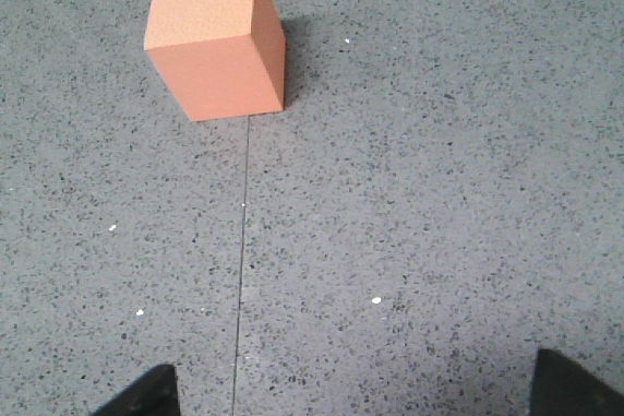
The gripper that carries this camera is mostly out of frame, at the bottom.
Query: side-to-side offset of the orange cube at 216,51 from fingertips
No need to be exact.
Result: left 7 cm
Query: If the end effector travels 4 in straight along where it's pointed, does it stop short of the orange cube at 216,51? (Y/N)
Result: Y
